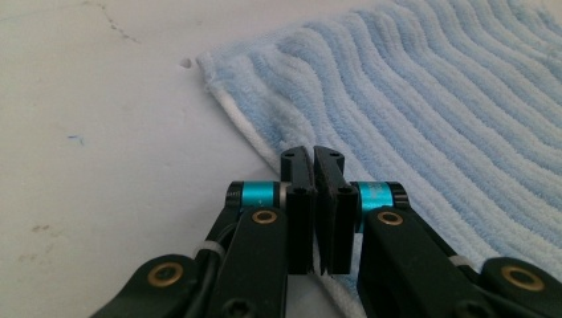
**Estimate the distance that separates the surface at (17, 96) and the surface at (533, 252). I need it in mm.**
Looks like 218 mm.

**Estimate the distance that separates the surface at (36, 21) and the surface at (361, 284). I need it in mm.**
Looks like 184 mm.

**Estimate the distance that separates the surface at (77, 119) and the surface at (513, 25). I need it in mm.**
Looks like 279 mm.

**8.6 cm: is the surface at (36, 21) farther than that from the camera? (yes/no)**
Yes

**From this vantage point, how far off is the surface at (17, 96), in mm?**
The depth is 117 mm.

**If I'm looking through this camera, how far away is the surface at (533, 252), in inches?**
4.5 in or so.

